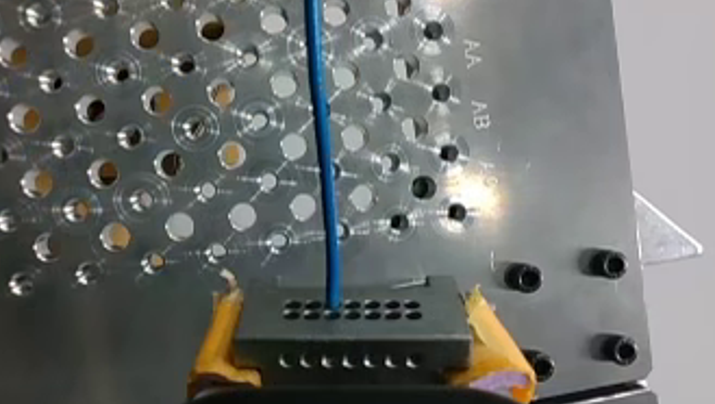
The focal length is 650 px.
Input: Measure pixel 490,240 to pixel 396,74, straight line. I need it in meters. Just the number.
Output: 0.063
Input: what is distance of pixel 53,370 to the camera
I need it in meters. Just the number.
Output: 0.203
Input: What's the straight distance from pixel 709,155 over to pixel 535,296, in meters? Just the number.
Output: 0.089
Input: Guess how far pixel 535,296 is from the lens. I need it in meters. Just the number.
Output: 0.224
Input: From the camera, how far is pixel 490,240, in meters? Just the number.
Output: 0.221
